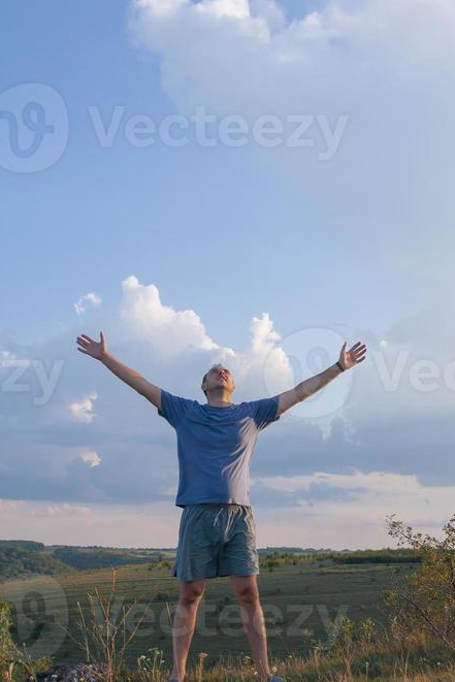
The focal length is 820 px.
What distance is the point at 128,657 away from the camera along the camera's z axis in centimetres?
1535

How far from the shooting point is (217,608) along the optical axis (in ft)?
78.3

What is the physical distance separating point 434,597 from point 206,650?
8.71 m

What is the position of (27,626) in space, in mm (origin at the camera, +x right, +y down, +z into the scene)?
(-6056, 8675, 24129)

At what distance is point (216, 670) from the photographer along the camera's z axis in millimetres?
7466

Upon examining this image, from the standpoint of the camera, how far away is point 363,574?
3179cm

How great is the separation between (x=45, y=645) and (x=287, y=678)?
1537cm

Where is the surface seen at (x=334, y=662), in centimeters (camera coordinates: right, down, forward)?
(103, 310, 767)

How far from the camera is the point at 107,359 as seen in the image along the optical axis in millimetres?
6503

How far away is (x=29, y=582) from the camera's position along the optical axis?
4544 cm

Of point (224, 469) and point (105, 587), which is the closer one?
point (224, 469)

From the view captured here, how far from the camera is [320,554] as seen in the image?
2547 inches

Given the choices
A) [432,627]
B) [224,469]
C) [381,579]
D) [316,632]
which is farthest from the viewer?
[381,579]

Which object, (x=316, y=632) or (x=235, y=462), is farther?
(x=316, y=632)

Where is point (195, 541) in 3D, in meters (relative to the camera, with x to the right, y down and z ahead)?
(-0.24, 1.53, 6.11)

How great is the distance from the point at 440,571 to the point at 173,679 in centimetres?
438

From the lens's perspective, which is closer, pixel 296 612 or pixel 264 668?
pixel 264 668

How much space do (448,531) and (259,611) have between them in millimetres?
4053

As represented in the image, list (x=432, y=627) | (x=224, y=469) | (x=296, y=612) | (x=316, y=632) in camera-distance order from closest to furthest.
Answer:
(x=224, y=469)
(x=432, y=627)
(x=316, y=632)
(x=296, y=612)

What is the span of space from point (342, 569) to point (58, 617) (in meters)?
16.4

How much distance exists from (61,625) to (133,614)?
7.15 ft

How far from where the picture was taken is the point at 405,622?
977 centimetres

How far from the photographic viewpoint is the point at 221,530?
608cm
